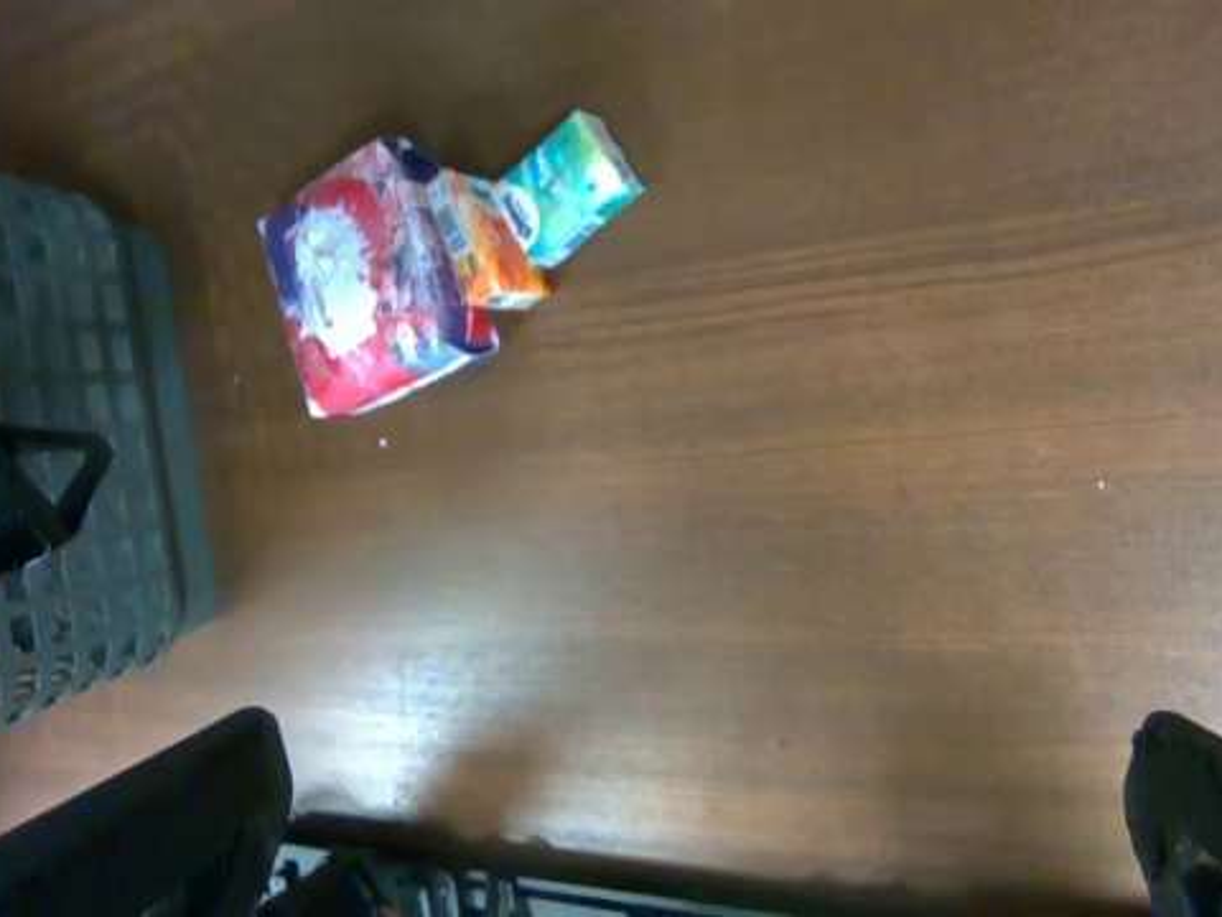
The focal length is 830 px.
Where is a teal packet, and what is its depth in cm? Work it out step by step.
Position in the image: (568, 187)
Edges: (515, 233), (617, 145)
Span in pixels = sqrt((617 - 515)^2 + (233 - 145)^2) = 135 px
Actual span: about 7.6 cm
Depth = focal length * actual span / span in pixels = 830 * 7.6 / 135 = 46.7 cm
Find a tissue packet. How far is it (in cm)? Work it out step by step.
Position in the image: (383, 327)
Edges: (333, 169), (408, 390)
Span in pixels = sqrt((408 - 333)^2 + (390 - 169)^2) = 233 px
Actual span: about 13.9 cm
Depth = focal length * actual span / span in pixels = 830 * 13.9 / 233 = 49.5 cm
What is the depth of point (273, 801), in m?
0.094
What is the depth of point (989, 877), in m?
0.421
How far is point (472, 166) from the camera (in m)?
0.516
